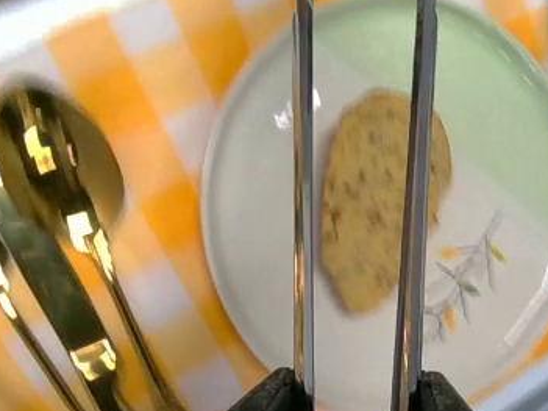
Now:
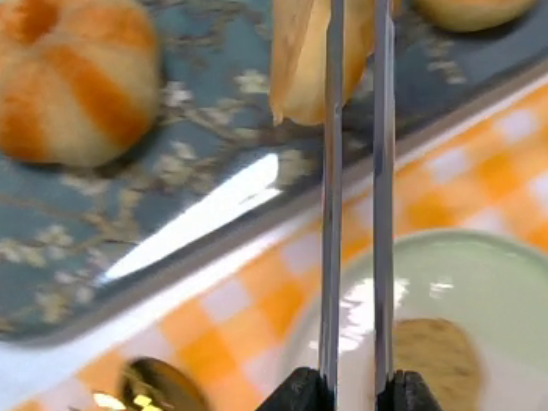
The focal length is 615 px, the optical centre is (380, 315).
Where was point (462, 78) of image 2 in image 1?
out of view
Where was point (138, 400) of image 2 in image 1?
[24, 141]
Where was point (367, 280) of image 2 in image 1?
[332, 37]
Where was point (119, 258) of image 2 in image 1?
out of view
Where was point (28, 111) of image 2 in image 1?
out of view
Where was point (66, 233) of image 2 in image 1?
out of view
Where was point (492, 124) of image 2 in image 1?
out of view
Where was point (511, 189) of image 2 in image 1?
out of view
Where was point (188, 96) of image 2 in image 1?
out of view
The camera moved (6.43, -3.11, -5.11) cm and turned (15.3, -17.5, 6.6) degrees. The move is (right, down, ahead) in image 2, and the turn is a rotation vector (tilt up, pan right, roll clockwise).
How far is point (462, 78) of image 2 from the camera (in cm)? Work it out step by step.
In image 1: out of view, so can't triangulate
Depth by eye ≈ 38.1 cm
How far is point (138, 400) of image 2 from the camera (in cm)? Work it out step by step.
In image 1: (24, 141)
Lens distortion: small
With the camera's turn undone = (24, 141) rotated by (-15.3, 17.5, -6.6) degrees = (244, 346)
Disparity in x = 244 - 138 = 106 px
Pixels from centre = 244 - 380 = -136 px
Depth = (focal length * move right - pixels from centre * move ahead) / disparity = (615 * 6.43 - (-136) * (-5.11)) / 106 = (3954.45 - 694.96) / 106 = 3259.49 / 106 = 30.7 cm
